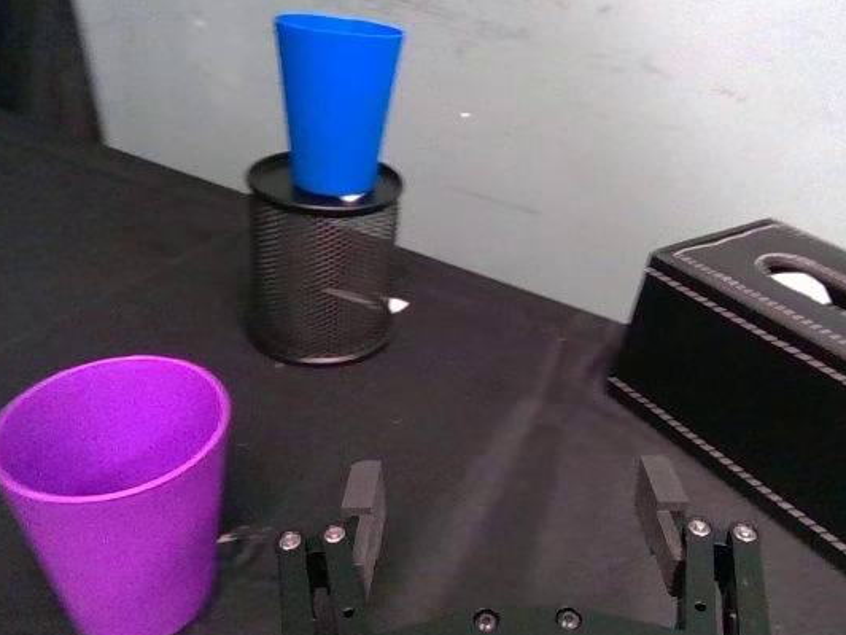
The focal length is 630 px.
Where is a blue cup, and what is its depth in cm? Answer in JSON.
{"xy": [336, 61], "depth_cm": 28.5}
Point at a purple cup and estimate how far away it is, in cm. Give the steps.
Position in the image: (107, 455)
Opposite edges: (72, 368), (202, 603)
Span in the image = sqrt((202 - 72)^2 + (603 - 368)^2) = 269 px
Physical span ≈ 9.2 cm
Distance = focal length * physical span / span in the image = 630 * 9.2 / 269 = 21.5 cm
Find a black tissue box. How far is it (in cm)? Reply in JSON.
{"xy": [832, 408], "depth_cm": 26.8}
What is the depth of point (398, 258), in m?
0.483
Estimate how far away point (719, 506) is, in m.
0.304
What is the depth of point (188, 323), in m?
0.373
